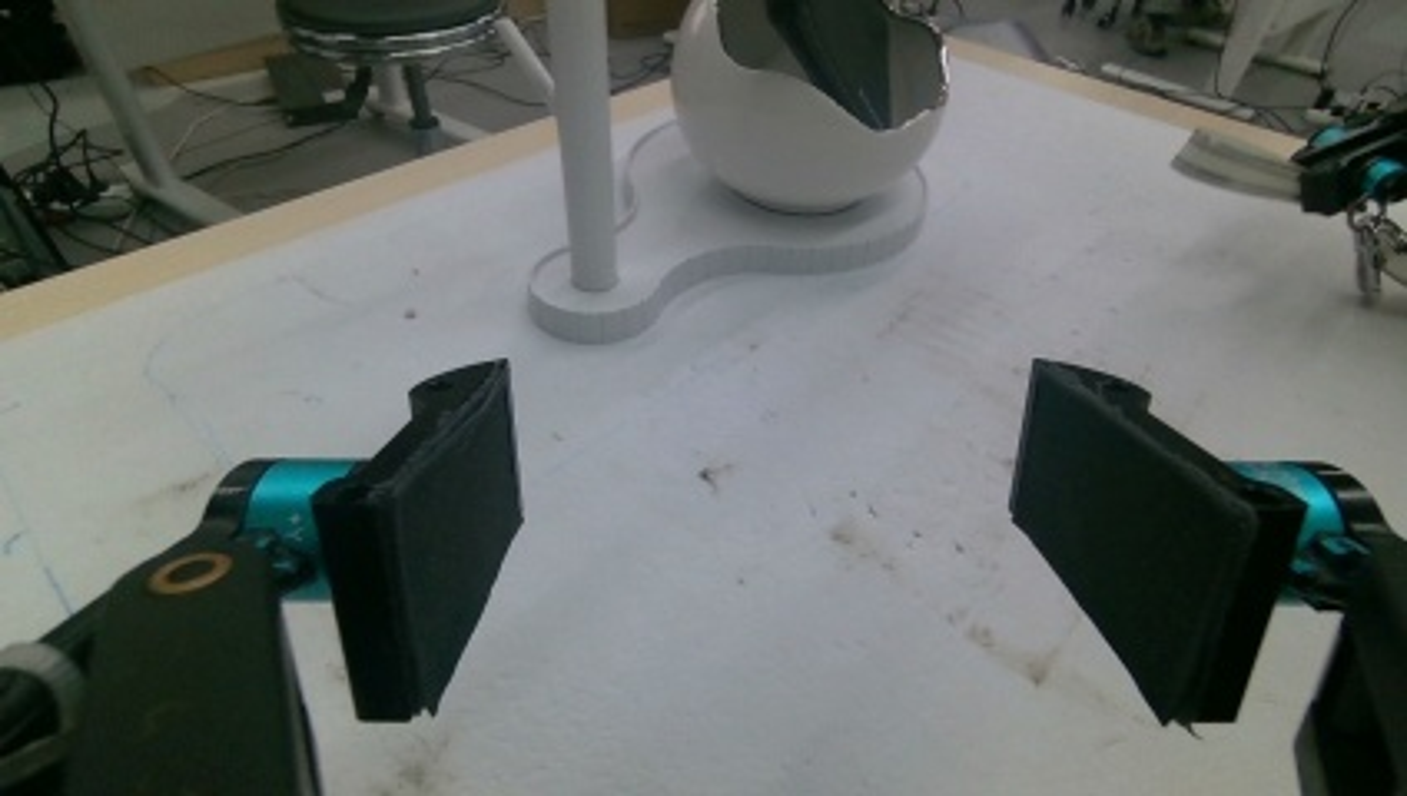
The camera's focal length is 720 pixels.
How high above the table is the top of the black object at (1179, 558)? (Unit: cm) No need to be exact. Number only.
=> 14
